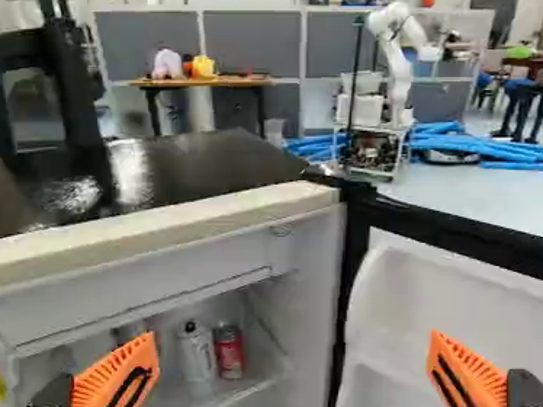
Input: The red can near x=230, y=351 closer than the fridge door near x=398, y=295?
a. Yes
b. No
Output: b. No
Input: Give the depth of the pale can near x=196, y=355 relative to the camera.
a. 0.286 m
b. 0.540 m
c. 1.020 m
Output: b. 0.540 m
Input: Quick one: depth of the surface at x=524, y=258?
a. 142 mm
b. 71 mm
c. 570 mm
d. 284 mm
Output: d. 284 mm
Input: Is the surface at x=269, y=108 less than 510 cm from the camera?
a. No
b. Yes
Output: b. Yes
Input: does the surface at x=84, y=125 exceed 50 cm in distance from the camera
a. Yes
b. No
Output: a. Yes
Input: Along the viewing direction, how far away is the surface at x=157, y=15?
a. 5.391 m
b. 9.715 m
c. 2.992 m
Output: c. 2.992 m
